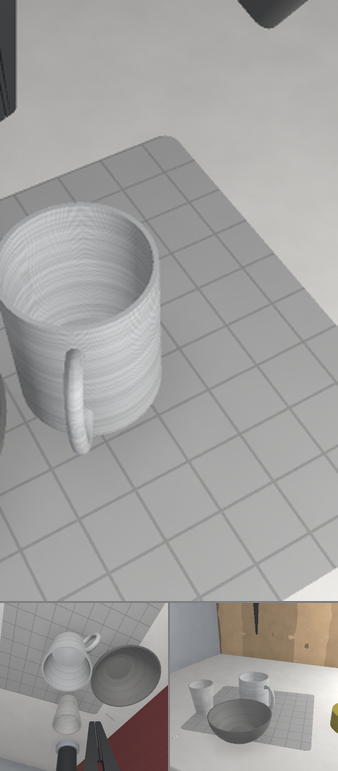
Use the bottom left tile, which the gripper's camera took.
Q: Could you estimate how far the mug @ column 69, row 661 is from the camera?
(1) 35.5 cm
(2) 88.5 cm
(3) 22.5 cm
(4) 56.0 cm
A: 1
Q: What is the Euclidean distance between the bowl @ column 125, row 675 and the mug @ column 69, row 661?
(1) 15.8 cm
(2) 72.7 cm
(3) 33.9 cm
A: 1
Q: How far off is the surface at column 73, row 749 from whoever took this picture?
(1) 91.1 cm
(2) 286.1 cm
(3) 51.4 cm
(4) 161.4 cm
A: 3
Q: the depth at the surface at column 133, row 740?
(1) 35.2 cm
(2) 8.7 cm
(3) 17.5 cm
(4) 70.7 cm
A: 4
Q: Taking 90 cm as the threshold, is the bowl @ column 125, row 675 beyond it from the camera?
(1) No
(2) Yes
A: 1
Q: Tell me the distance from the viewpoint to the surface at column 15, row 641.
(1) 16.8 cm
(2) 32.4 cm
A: 2
